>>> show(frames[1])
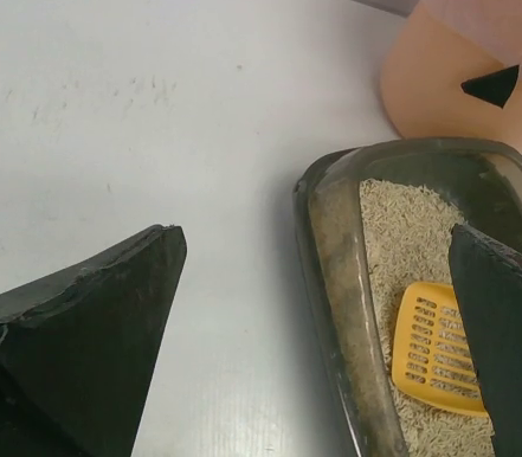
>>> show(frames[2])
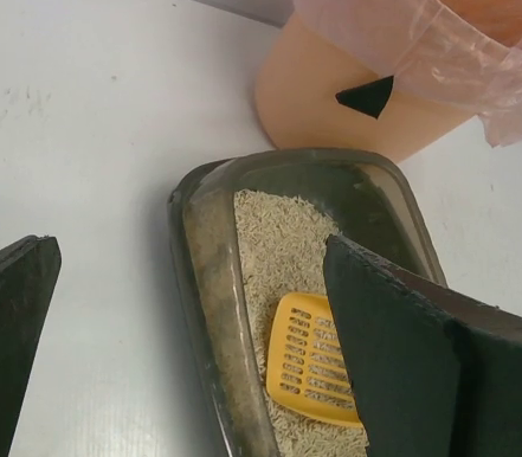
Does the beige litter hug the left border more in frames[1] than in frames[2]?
No
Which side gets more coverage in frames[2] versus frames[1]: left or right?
Right
